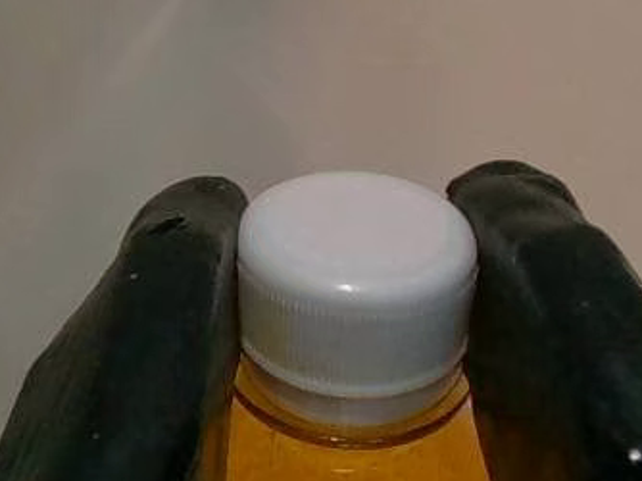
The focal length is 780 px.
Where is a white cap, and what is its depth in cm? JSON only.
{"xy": [354, 262], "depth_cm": 7.8}
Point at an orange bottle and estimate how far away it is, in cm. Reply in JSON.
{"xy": [346, 354], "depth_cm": 7.6}
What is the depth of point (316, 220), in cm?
8.4
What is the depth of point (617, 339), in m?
0.062
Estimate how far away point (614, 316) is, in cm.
6.4
